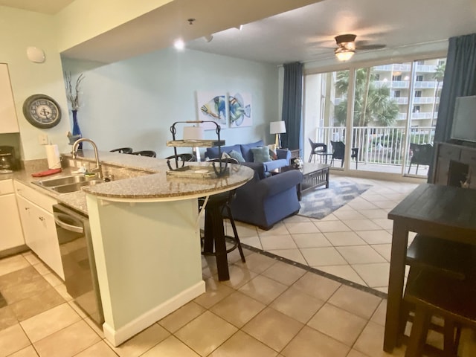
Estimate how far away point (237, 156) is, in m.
5.156
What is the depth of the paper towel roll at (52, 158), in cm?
310.5
